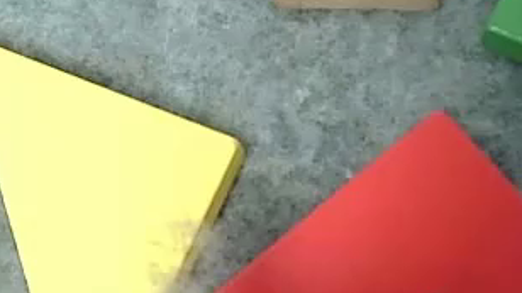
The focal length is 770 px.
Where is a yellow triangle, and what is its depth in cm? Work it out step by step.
Pixel: (97, 197)
Edges: (6, 217), (241, 150)
Apparent span = √((241 − 6)² + (217 − 150)²) = 244 px
Physical span ≈ 4.4 cm
Depth = focal length × physical span ÷ apparent span = 770 × 4.4 ÷ 244 = 13.9 cm
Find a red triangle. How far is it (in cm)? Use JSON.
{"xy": [439, 259], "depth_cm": 13.1}
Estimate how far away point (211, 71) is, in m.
0.149
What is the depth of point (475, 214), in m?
0.132
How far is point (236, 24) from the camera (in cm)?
15.0
